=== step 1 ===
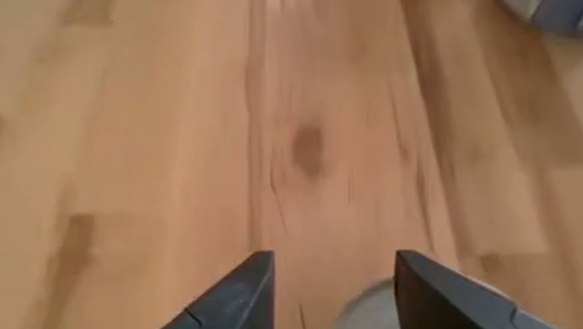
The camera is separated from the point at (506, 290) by 0.20 m.
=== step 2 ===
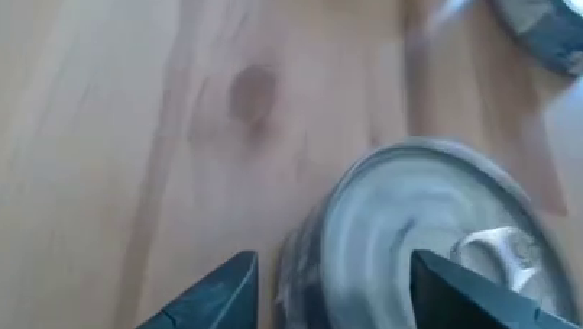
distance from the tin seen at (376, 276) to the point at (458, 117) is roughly 0.12 m
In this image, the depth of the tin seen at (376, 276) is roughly 0.12 m.
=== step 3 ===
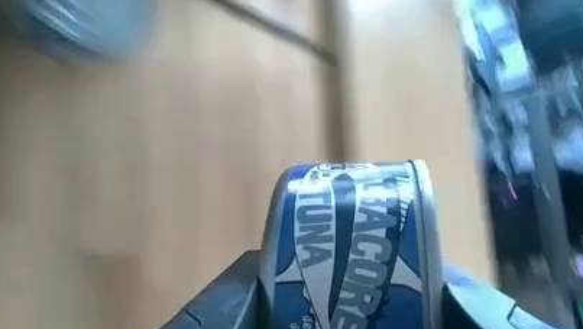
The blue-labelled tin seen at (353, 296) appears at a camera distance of 0.08 m.
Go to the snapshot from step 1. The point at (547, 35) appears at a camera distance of 0.30 m.
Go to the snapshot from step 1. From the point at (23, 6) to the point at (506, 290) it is 0.31 m.
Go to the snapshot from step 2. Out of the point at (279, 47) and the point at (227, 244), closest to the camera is the point at (227, 244).
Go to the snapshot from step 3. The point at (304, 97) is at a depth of 0.49 m.
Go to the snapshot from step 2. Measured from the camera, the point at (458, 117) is 0.21 m away.
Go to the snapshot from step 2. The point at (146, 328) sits 0.07 m from the camera.
